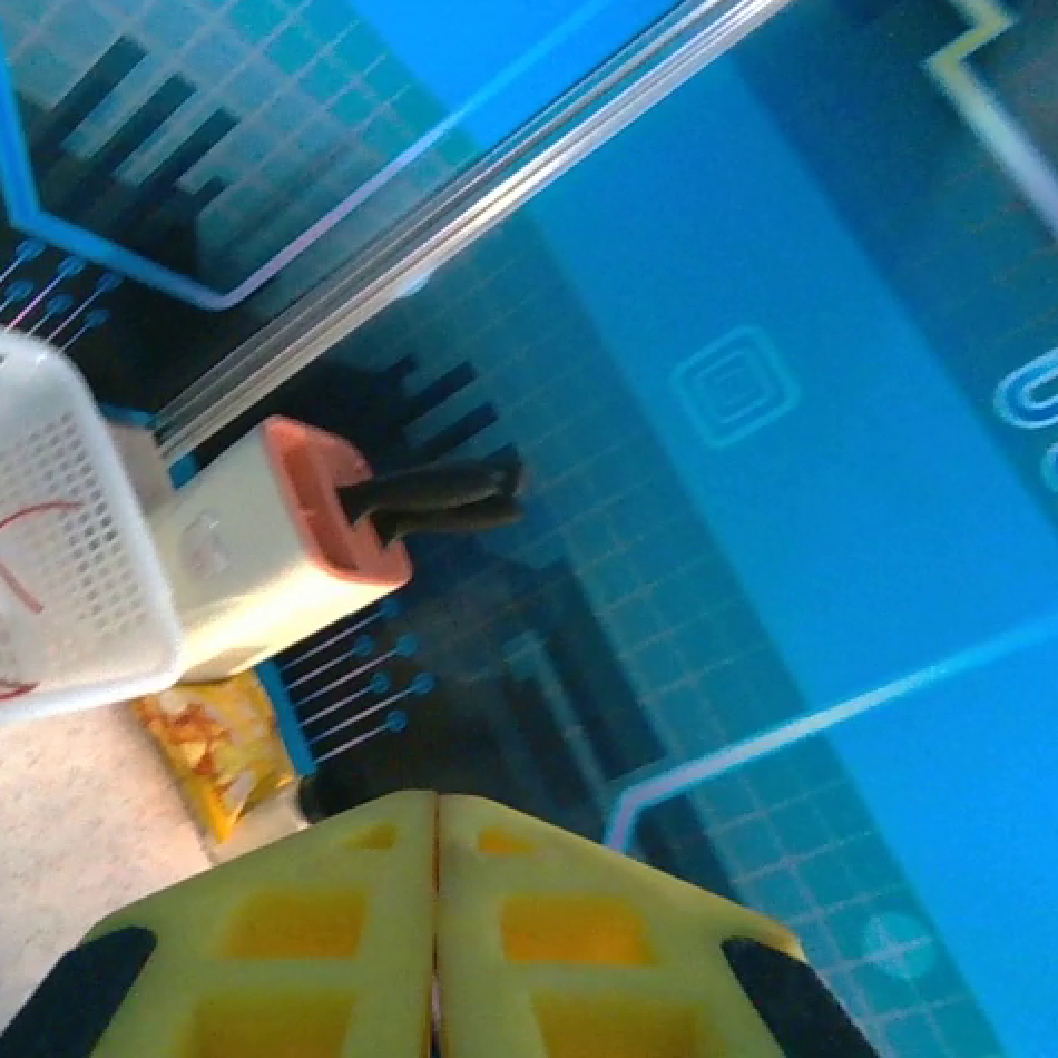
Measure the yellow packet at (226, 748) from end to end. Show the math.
Real span ≈ 10.2 cm
Edges: (190, 685), (257, 802)
Span in pixels = √((257 − 190)² + (802 − 685)²) = 135 px
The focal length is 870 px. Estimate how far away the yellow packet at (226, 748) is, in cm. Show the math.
Distance = focal length × real span / span in pixels = 870 × 10.2 / 135 = 65.7 cm
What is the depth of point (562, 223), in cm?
72.6
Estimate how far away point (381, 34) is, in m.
0.573
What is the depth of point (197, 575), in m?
0.612
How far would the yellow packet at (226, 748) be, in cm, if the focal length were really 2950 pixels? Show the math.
Distance = focal length × real span / span in pixels = 2950 × 10.2 / 135 = 222.9 cm
